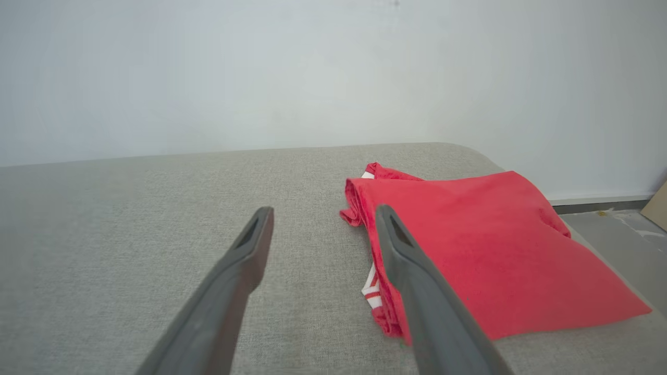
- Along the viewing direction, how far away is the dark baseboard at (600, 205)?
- about 74.2 cm
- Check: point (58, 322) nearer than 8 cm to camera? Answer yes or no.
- no
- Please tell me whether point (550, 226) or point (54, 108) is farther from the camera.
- point (54, 108)
